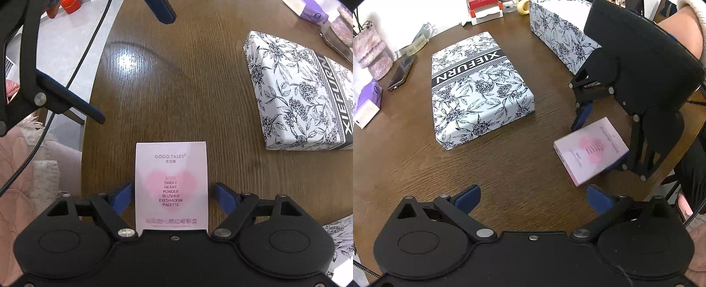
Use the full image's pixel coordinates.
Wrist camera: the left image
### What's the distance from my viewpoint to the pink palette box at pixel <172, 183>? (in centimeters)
13.3 cm

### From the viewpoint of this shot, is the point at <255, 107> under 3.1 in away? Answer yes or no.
no

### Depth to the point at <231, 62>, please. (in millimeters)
190 mm

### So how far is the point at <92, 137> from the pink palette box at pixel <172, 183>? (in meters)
0.106 m

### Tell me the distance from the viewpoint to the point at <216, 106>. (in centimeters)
17.5 cm

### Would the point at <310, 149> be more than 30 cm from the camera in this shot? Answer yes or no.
no

